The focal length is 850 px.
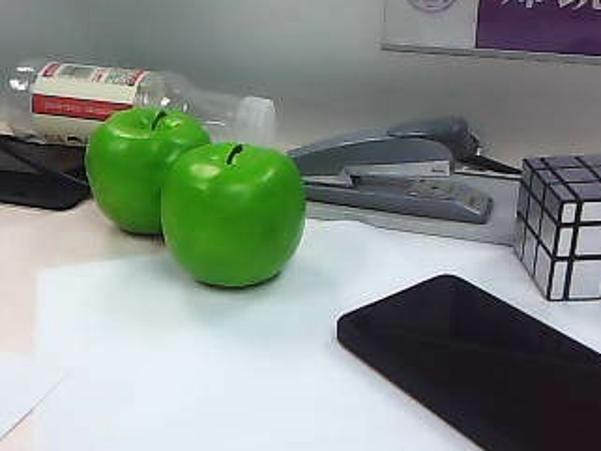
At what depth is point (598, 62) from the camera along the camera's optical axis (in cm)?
55.5

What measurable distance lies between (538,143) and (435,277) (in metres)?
0.185

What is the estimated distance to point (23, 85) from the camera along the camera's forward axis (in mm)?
629

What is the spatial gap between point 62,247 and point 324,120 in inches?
8.89

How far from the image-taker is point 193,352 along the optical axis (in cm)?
41.5

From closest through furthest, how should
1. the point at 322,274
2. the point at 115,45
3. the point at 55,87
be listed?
the point at 322,274 < the point at 55,87 < the point at 115,45

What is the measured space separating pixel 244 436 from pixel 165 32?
0.382 meters

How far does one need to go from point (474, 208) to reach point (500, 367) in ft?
0.547

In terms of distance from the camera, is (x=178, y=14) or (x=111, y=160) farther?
(x=178, y=14)

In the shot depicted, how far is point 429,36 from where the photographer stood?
0.579 metres

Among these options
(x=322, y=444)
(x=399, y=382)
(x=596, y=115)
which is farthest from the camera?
(x=596, y=115)

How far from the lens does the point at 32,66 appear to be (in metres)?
0.639

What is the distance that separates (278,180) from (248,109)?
0.172 meters

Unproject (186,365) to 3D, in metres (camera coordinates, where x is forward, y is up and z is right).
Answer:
(0.406, -0.067, -0.055)

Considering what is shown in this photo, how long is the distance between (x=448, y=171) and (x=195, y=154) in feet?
0.545

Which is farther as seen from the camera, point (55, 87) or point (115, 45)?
point (115, 45)

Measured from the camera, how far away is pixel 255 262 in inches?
17.68

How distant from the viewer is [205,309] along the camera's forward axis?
449 millimetres

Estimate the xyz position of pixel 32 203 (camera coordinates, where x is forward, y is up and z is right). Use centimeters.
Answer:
(56.5, 1.5, -18.2)

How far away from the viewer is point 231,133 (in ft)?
2.001

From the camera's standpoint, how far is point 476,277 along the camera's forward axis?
0.478 meters

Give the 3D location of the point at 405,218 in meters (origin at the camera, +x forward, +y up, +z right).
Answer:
(0.536, 0.005, 0.065)

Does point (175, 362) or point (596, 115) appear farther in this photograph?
point (596, 115)
